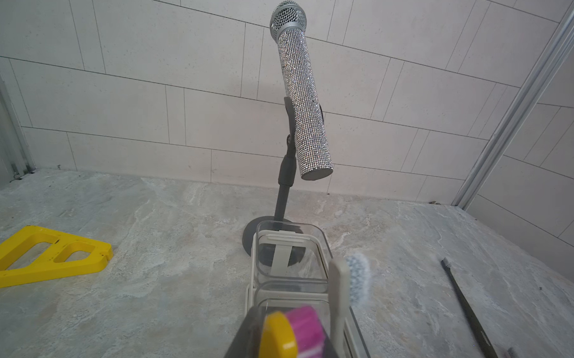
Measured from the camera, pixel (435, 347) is 10 inches away.
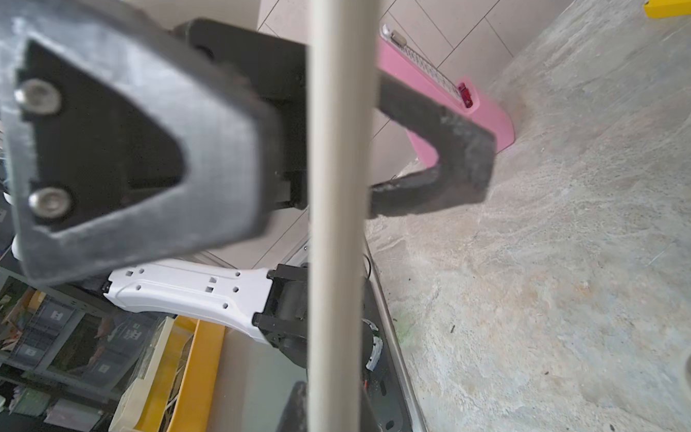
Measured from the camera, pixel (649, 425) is 10 inches away.
